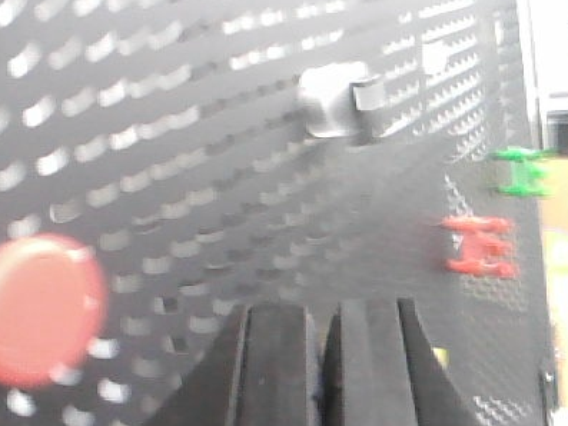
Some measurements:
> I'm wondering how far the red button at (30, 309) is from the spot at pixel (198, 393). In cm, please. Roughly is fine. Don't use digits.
twelve centimetres
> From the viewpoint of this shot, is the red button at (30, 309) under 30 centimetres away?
yep
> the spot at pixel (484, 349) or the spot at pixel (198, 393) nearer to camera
the spot at pixel (198, 393)
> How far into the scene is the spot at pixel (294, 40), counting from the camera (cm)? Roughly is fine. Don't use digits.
thirty-three centimetres
